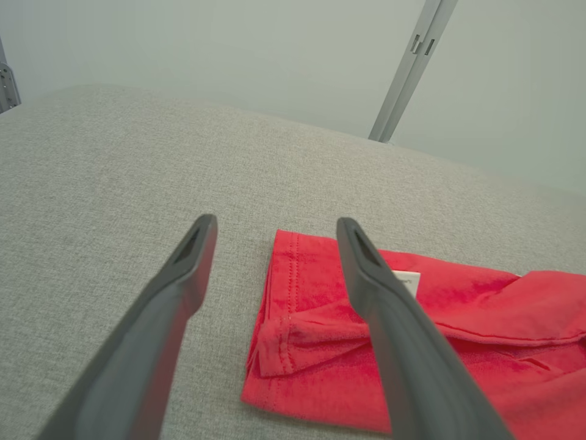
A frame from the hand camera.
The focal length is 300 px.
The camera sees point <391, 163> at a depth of 403 mm.
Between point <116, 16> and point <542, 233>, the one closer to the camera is point <542, 233>.
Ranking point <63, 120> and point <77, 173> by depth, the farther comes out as point <63, 120>.
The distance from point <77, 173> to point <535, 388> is 366 mm.
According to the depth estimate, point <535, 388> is 183 mm from the camera.
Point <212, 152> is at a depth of 311 mm.
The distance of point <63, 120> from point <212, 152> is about 175 mm.
